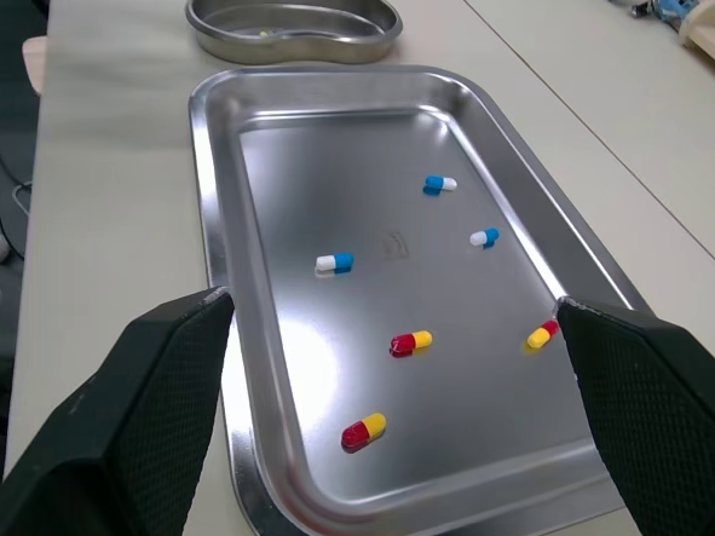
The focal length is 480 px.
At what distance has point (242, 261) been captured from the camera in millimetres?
241

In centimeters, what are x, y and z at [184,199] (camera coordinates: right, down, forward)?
(-10.0, -3.9, 27.1)

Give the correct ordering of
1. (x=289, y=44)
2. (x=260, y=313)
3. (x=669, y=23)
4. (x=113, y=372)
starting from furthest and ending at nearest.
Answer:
(x=669, y=23), (x=289, y=44), (x=260, y=313), (x=113, y=372)

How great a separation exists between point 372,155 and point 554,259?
0.135 m

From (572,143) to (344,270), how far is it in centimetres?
23.2

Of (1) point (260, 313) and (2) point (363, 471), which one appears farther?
(1) point (260, 313)

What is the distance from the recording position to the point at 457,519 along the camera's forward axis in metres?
0.163

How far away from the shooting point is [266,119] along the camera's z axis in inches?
12.83

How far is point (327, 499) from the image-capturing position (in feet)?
0.594

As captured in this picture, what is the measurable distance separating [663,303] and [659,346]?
0.243 m

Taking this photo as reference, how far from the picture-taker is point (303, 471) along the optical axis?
18.6 centimetres

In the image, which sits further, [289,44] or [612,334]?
[289,44]

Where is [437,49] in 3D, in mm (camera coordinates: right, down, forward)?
(73, -200, 430)

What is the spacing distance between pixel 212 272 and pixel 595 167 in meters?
0.292

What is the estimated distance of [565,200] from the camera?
280 millimetres

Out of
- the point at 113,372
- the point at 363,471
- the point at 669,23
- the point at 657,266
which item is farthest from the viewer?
the point at 669,23

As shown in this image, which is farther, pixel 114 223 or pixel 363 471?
pixel 114 223

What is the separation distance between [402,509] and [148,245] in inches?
7.03

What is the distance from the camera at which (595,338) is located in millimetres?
87

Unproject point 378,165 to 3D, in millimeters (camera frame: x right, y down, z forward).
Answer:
(13, -68, 312)

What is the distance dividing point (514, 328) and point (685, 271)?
0.455 ft

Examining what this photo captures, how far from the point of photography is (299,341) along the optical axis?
22.3 centimetres

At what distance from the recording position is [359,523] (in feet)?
0.569
